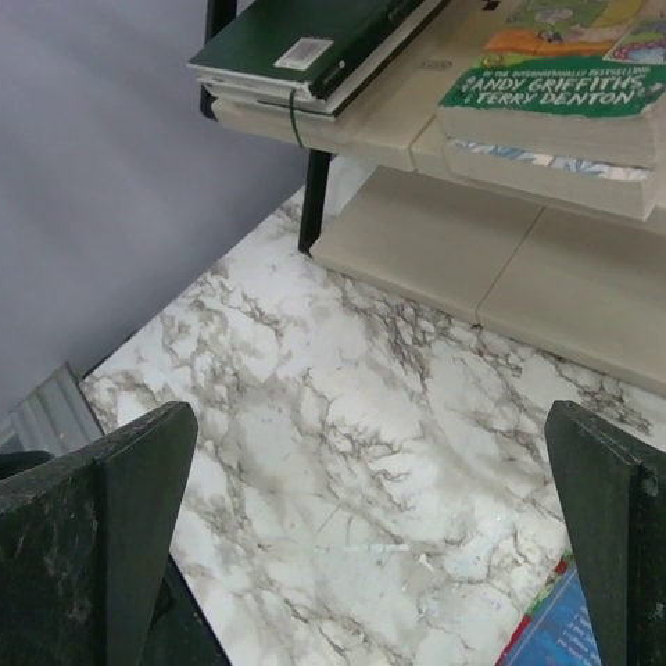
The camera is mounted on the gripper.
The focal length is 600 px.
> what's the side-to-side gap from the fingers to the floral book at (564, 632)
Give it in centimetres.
right 11.9 centimetres
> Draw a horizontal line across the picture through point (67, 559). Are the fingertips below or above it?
above
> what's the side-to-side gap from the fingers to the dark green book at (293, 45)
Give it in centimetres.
left 6.1 centimetres
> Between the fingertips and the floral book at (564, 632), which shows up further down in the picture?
the floral book at (564, 632)
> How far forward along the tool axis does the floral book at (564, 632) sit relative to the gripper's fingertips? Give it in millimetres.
20 millimetres
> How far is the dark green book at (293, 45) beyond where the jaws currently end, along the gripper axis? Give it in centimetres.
35.1 centimetres
